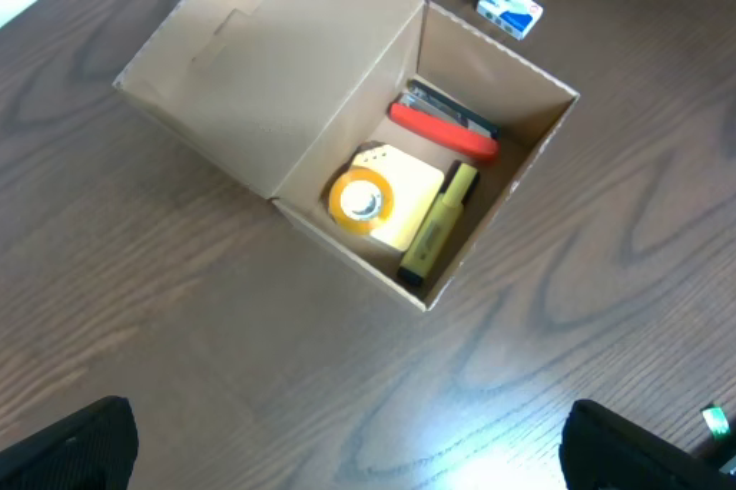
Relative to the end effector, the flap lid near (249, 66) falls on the left.
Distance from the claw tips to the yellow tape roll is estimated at 318 millimeters.
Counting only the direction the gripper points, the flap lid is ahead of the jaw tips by 313 millimeters.
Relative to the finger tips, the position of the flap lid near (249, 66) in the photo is higher.
